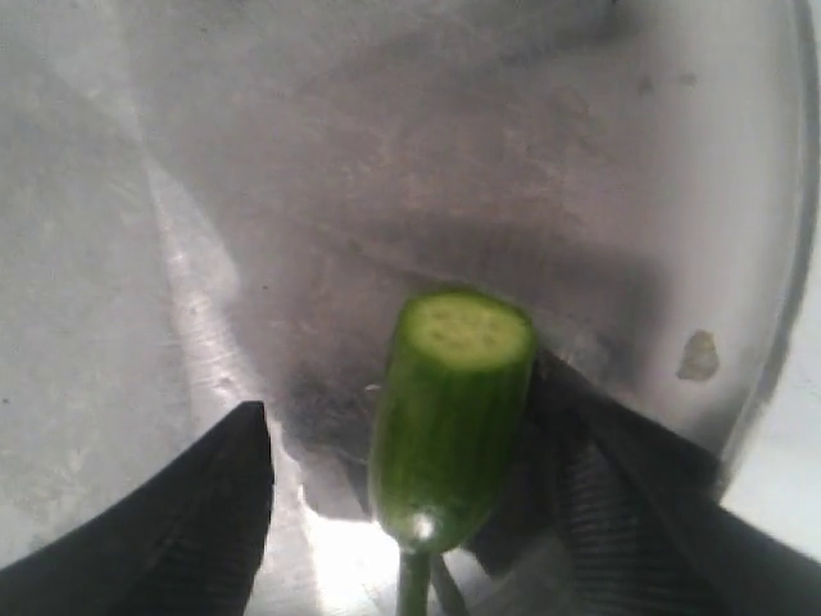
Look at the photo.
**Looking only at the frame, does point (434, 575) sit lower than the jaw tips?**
Yes.

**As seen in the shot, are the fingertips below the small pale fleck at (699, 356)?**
Yes.

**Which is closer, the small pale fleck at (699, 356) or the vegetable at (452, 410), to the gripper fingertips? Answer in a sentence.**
Among the small pale fleck at (699, 356) and the vegetable at (452, 410), the end effector's fingertips are closer to the vegetable.

